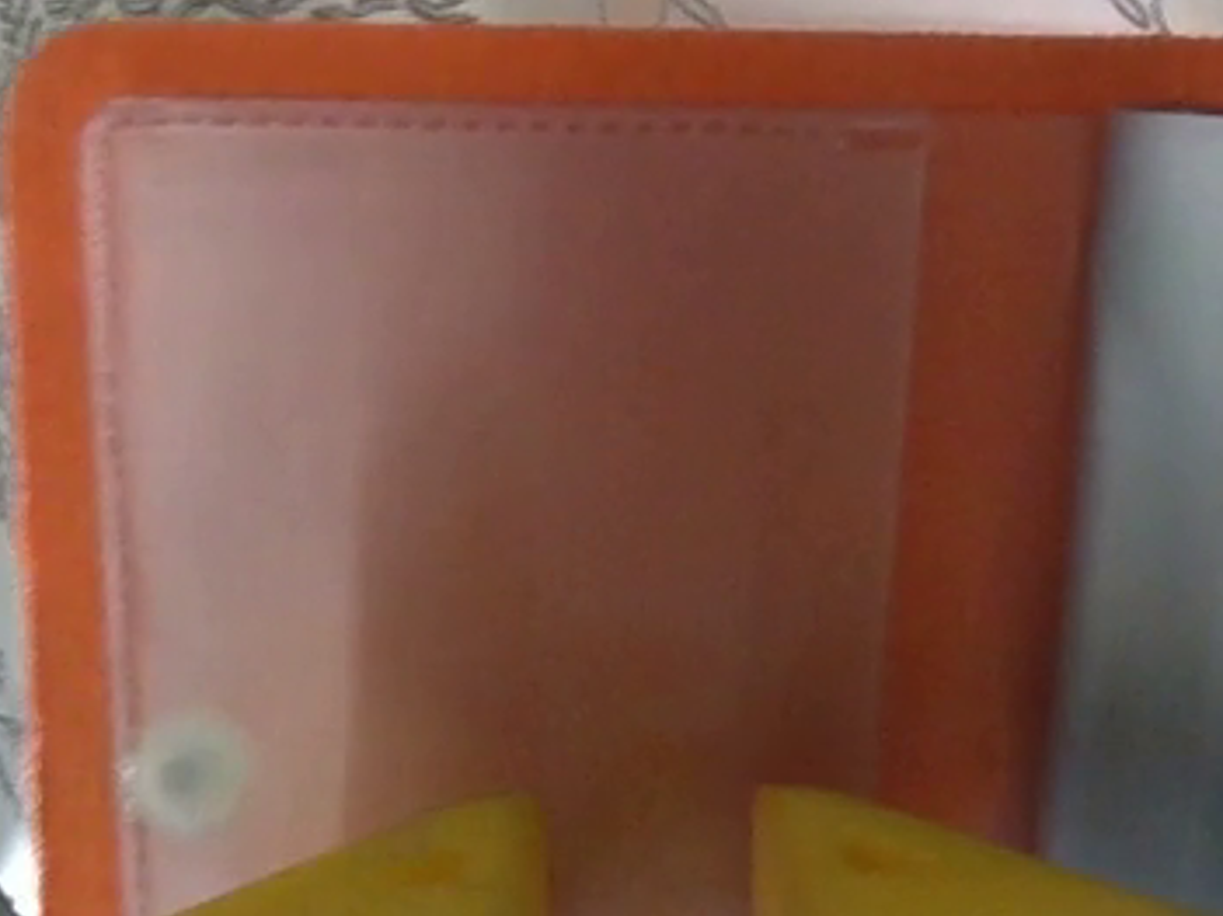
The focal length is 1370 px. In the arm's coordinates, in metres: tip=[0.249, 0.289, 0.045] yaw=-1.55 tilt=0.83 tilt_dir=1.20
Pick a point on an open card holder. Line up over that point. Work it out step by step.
Open card holder: pixel (524, 444)
Going straight down, the gripper lands at: (651, 855)
Offset right in the image ≈ -0.004 m
Offset up in the image ≈ 0.029 m
Image right, in the arm's axes = (cos(yaw), sin(yaw)) = (cos(-1.55), sin(-1.55)) = (0.021, -1.000)
Image up, in the arm's axes = (-sin(yaw), cos(yaw)) = (1.000, 0.021)
Move = offset right × image right + offset up × image up = -0.004 × (0.021, -1.000) + 0.029 × (1.000, 0.021) = (0.029, 0.005) m
Goal = tip + move = (0.249, 0.289) + (0.029, 0.005) = (0.278, 0.294) m
Length of the move = √(0.029² + 0.005²) = 0.029 m
Already lined up (within 0.02 m)? 0.029 ≥ 0.02, so no
